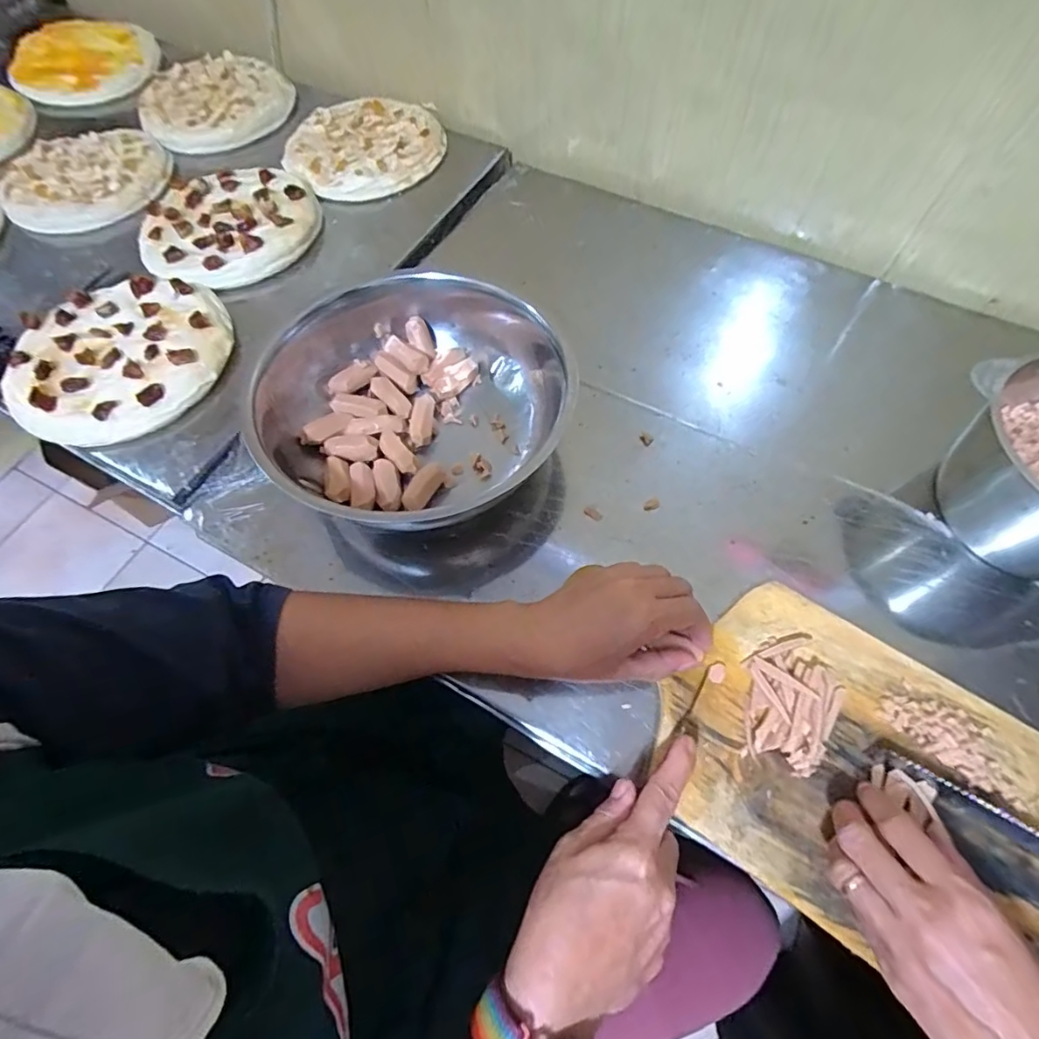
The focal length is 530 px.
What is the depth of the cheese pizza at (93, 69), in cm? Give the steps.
Edge pixels: (8, 65), (160, 65)
True size ~ 23.6 cm
Size in pixels = 160 - 8 = 152 px
Distance from the camera = focal length * true size / size in pixels = 530 * 23.6 / 152 = 82.3 cm
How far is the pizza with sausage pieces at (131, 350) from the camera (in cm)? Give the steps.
Edge pixels: (2, 400), (233, 326)
True size ~ 23.5 cm
Size in pixels = sqrt((233 - 2)**2 + (400 - 326)**2) = 243 px
Distance from the camera = focal length * true size / size in pixels = 530 * 23.5 / 243 = 51.3 cm
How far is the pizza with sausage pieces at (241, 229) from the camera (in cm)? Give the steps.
Edge pixels: (138, 246), (323, 215)
True size ~ 21.2 cm
Size in pixels = sqrt((323 - 138)**2 + (246 - 215)**2) = 188 px
Distance from the camera = focal length * true size / size in pixels = 530 * 21.2 / 188 = 59.8 cm
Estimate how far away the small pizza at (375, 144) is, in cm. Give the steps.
Edge pixels: (284, 170), (446, 132)
True size ~ 21.0 cm
Size in pixels = sqrt((446 - 284)**2 + (170 - 132)**2) = 166 px
Distance from the camera = focal length * true size / size in pixels = 530 * 21.0 / 166 = 67.0 cm
